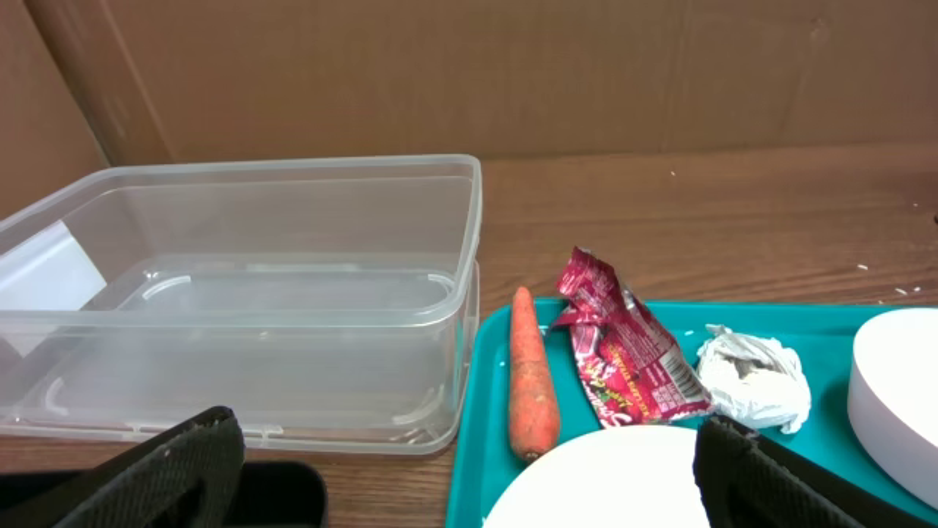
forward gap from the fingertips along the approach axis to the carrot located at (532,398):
0.132 meters.
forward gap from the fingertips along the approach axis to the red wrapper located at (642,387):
0.146 meters.
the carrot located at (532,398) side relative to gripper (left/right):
Right.
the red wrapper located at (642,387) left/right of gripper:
Right.
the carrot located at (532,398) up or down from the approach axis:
Down.
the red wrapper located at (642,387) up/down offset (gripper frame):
Down 0.114 meters.
